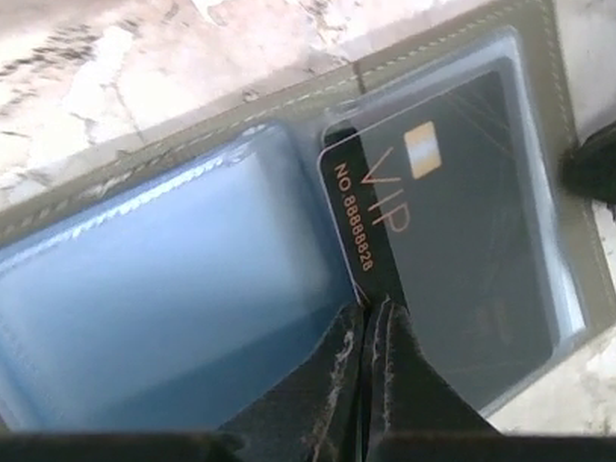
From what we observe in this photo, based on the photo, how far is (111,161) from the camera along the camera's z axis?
13.9cm

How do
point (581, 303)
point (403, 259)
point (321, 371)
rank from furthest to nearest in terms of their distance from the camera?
point (581, 303)
point (403, 259)
point (321, 371)

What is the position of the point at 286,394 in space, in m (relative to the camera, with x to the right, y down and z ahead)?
(-0.003, 0.023, 0.092)

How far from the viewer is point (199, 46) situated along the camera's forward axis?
0.142m

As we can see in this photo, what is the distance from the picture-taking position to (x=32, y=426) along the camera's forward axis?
5.48 inches

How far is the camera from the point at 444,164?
0.525ft

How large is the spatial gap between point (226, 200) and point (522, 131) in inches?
3.20

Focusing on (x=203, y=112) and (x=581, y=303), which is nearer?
(x=203, y=112)

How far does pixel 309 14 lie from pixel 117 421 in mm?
98

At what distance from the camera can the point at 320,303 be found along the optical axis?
15.7 centimetres

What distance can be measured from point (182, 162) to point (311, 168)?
2.8 cm

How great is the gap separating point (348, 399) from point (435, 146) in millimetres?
85

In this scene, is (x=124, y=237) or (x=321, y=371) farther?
(x=124, y=237)

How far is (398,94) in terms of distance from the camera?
156mm

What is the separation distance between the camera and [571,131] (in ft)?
0.581

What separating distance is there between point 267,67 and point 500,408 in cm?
11.4

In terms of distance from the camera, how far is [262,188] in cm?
14.9

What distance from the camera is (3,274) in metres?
0.134

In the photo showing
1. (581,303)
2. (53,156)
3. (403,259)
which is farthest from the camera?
(581,303)

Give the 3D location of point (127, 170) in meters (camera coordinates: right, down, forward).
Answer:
(-0.036, -0.012, 0.140)

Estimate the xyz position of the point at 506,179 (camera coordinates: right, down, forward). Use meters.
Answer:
(0.053, -0.014, 0.170)

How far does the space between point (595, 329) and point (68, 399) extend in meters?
0.146

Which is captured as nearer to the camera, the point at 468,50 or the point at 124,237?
the point at 124,237
